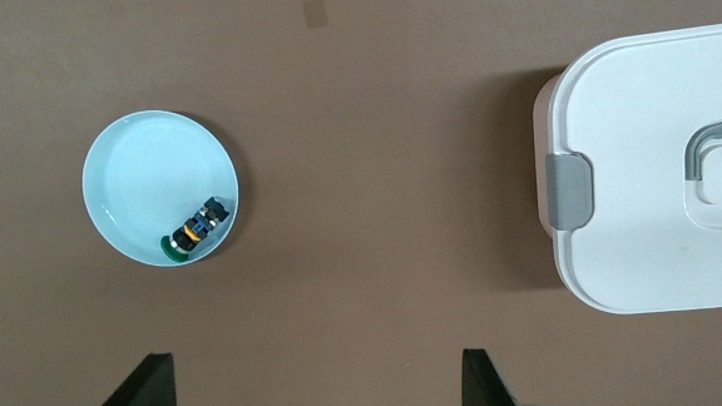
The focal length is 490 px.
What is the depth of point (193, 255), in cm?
57.7
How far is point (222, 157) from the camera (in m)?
0.563
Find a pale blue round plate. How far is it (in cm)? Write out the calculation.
Location: (154, 164)
Opposite edges: (83, 188), (237, 188)
Span in the image = 237 - 83 = 154 px
Physical span ≈ 18.3 cm
Distance = focal length · physical span / span in the image = 490 · 18.3 / 154 = 58.2 cm
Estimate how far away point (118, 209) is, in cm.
58.6
